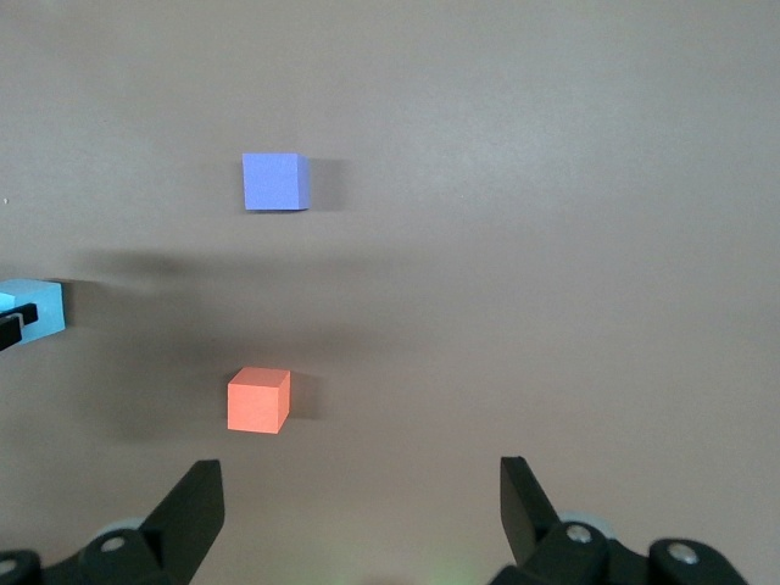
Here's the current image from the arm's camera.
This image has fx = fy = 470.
Input: Were the blue block at (274, 177) moved across to the gripper's other side, would it appear left of the gripper in the image?
Output: No.
Input: Is the horizontal gap from the orange block at (258, 390) to the left edge bigger than half the image width?
Output: No.
Input: To get the blue block at (274, 177) farther from the gripper, should someone slide it left or right in the camera image?
Output: Left.
Input: A horizontal line sweeps up the photo from the bottom edge. Which of the orange block at (258, 390) or the blue block at (274, 177) does it touch first?
Output: The orange block.
